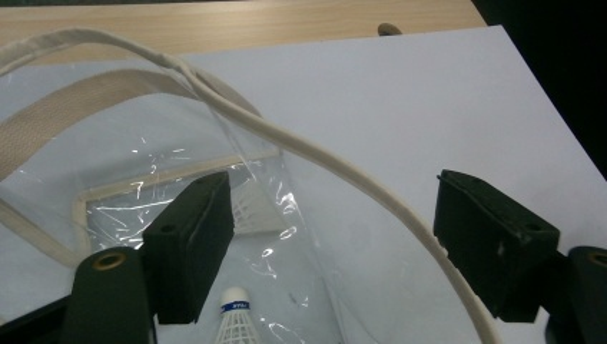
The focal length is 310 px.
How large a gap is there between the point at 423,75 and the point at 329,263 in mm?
327

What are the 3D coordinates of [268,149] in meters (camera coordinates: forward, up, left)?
(0.355, 0.026, 0.041)

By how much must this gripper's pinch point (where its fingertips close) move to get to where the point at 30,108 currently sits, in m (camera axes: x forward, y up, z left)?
(0.087, 0.049, 0.187)

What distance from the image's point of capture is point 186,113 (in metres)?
0.35

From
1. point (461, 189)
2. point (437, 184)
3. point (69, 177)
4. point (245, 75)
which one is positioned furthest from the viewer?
point (437, 184)

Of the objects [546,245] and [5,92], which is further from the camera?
[5,92]

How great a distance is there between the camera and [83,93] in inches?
8.49

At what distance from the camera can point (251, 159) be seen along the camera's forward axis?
34.6cm

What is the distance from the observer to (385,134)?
41.8 centimetres

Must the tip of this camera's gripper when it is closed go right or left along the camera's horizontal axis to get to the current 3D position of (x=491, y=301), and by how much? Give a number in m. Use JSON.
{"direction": "right", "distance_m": 0.036}

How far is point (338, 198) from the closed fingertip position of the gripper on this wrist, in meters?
0.25

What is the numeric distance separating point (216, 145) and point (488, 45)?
52.1 cm

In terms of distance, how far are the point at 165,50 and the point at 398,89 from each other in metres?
0.32

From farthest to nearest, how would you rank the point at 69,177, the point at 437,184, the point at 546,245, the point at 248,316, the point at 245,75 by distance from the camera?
1. the point at 437,184
2. the point at 245,75
3. the point at 69,177
4. the point at 248,316
5. the point at 546,245

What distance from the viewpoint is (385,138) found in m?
0.41

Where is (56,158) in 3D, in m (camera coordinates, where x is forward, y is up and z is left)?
(0.295, 0.013, 0.237)

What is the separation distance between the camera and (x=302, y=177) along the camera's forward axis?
14.18 inches

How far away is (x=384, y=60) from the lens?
46.5cm

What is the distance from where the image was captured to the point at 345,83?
428 mm

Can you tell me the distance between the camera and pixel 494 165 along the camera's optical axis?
45.6 centimetres

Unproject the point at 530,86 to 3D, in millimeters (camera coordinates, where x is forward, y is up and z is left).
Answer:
(549, 152, -403)

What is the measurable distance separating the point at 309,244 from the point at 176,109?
0.686 ft

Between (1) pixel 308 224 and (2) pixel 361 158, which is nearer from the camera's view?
(1) pixel 308 224

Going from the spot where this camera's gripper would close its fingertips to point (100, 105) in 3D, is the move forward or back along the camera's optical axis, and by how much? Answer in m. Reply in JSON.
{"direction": "forward", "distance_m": 0.114}

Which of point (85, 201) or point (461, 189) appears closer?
point (461, 189)

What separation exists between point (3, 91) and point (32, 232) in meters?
0.19

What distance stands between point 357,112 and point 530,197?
0.948 ft
